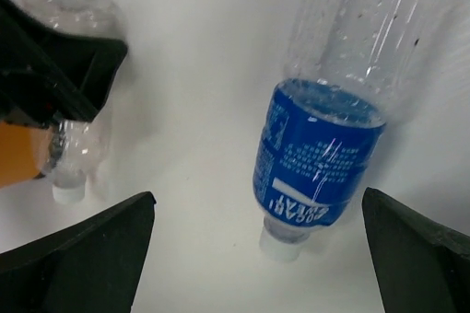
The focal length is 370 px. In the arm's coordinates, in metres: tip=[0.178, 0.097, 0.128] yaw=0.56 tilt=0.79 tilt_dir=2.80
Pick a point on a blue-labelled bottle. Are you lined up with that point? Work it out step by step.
Blue-labelled bottle: at (320, 151)
Going straight down, the gripper lands at: (307, 170)
Offset right in the image ≈ 0.006 m
Offset up in the image ≈ 0.011 m
Image right, in the arm's axes = (cos(yaw), sin(yaw)) = (cos(0.56), sin(0.56)) = (0.847, 0.531)
Image up, in the arm's axes = (-sin(yaw), cos(yaw)) = (-0.531, 0.847)
Move = offset right × image right + offset up × image up = 0.006 × (0.847, 0.531) + 0.011 × (-0.531, 0.847) = (-0.001, 0.013) m
New position = tip + move = (0.178, 0.097) + (-0.001, 0.013) = (0.177, 0.110) m
Distance to move = √((-0.001)² + 0.013²) = 0.013 m
Lined up (within 0.02 m)? 0.013 < 0.02, so yes
